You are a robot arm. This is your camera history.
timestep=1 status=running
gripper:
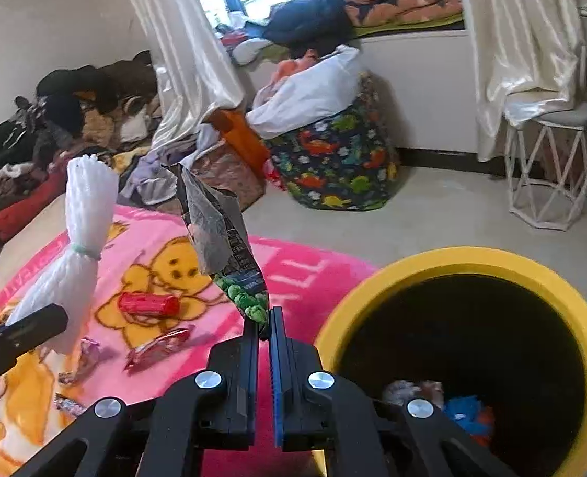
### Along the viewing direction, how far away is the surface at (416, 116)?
It's roughly 1291 mm from the lens.

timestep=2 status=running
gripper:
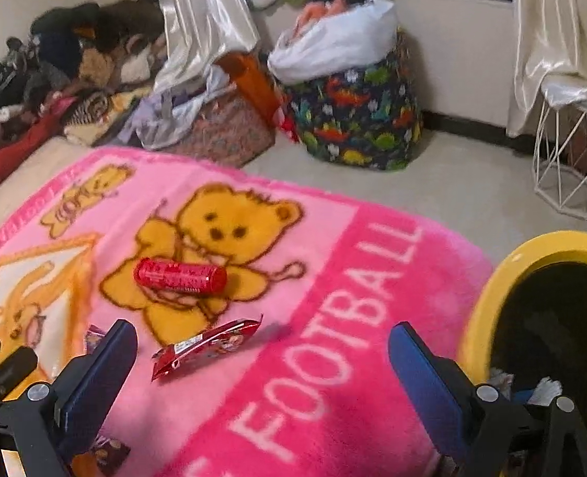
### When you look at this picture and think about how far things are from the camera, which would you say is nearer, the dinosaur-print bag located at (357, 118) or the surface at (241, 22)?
Should be the dinosaur-print bag located at (357, 118).

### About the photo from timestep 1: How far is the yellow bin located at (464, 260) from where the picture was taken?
Its depth is about 289 mm.

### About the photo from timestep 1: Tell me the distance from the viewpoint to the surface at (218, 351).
It's 92 mm away.

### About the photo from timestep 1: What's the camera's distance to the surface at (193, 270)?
I'd estimate 440 mm.

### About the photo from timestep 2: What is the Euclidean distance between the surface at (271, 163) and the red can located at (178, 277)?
The distance is about 1179 mm.

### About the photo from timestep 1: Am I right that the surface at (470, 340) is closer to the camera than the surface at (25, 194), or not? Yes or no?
yes

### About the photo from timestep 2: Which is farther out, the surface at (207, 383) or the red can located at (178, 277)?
That would be the red can located at (178, 277).

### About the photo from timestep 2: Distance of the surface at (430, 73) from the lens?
Somewhere near 1146 mm.

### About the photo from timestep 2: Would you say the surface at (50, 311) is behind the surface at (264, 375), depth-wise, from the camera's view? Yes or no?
yes

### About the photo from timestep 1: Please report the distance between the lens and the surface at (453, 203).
1180 mm from the camera.

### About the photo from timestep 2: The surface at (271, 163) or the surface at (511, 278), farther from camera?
Probably the surface at (271, 163).

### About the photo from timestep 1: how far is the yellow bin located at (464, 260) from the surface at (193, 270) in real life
Just about 348 mm.

